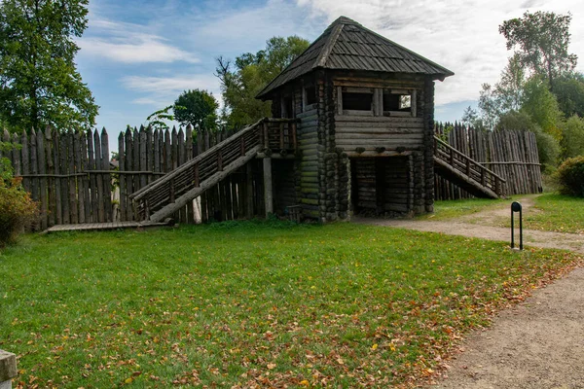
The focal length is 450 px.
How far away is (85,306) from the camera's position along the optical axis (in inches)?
278

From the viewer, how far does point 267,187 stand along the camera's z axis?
1625 cm

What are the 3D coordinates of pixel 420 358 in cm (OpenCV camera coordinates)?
(148, 188, 520)

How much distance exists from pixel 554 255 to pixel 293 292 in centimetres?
570

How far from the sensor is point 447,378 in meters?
4.78

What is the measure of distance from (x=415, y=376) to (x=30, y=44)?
22.0 meters

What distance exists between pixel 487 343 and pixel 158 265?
263 inches

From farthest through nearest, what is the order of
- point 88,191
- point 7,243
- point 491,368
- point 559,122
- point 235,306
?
point 559,122 > point 88,191 > point 7,243 > point 235,306 > point 491,368

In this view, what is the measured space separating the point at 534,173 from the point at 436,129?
7470mm

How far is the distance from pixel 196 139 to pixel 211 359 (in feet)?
40.8

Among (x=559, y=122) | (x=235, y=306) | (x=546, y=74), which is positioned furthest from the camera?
(x=546, y=74)

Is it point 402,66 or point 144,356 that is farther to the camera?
point 402,66

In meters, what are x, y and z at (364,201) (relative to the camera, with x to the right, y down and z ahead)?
(3.05, 0.31, 19.12)

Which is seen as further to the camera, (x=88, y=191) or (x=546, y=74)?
(x=546, y=74)

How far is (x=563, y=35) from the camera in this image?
4403 centimetres

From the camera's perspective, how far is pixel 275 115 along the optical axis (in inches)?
755

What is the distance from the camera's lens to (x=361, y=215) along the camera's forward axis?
62.0ft

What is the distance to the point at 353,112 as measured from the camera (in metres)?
15.7

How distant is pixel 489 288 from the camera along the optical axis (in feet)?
24.6

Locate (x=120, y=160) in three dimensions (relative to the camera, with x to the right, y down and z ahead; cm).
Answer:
(-593, -116, 1570)

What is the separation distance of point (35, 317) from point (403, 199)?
43.3ft

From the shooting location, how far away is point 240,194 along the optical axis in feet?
57.1

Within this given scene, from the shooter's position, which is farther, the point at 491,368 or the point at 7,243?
the point at 7,243
